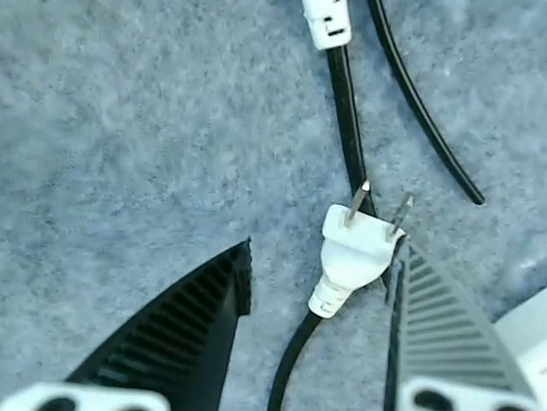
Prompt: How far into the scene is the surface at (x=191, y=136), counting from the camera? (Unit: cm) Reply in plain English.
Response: The z-distance from the camera to the surface at (x=191, y=136) is 14 cm.

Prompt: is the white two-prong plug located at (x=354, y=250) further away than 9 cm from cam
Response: yes

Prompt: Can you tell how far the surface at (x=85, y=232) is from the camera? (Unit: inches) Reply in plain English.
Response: The distance from the camera to the surface at (x=85, y=232) is 6 in.

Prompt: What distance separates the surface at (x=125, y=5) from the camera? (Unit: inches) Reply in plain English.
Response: The distance between the lens and the surface at (x=125, y=5) is 5 in.

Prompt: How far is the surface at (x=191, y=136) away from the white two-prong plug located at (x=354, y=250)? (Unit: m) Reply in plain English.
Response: A straight line from the surface at (x=191, y=136) to the white two-prong plug located at (x=354, y=250) would be 0.06 m long.

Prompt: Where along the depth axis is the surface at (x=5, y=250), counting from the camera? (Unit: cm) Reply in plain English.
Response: The depth of the surface at (x=5, y=250) is 16 cm.

